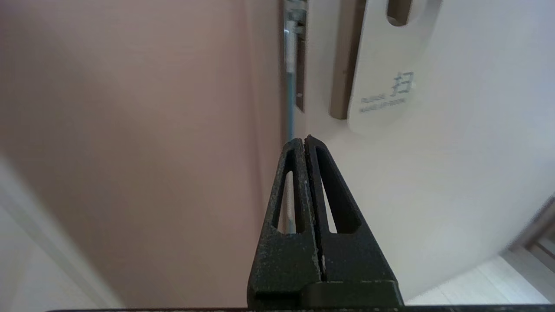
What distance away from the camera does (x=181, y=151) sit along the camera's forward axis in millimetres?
404

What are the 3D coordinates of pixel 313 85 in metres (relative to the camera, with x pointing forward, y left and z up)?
(0.343, -0.043, 0.092)

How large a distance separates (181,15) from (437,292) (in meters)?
1.179

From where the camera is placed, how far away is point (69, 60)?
11.64 inches

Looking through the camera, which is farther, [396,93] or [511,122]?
[511,122]

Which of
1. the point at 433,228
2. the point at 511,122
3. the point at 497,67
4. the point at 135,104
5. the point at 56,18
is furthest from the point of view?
the point at 433,228

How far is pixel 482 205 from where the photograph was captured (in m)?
0.743

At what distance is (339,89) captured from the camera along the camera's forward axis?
0.344m

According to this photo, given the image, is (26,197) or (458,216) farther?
(458,216)

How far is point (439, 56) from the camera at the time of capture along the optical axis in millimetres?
380

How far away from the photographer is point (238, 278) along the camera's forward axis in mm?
623

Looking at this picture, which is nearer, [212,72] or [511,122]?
[212,72]

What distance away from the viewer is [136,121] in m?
0.357

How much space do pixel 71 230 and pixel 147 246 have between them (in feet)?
0.377

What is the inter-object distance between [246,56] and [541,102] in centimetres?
58.2

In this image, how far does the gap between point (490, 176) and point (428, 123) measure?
0.335m

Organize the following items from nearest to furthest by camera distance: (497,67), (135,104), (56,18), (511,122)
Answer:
(56,18), (135,104), (497,67), (511,122)

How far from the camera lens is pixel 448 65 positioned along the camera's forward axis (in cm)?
39.8

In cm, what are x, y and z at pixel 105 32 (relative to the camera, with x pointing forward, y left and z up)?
(29.3, 18.1, 13.4)

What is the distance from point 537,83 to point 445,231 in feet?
1.356

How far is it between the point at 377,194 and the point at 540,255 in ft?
3.460

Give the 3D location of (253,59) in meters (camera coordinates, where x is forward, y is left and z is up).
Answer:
(0.339, 0.029, 0.122)

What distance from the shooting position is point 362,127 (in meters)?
0.334
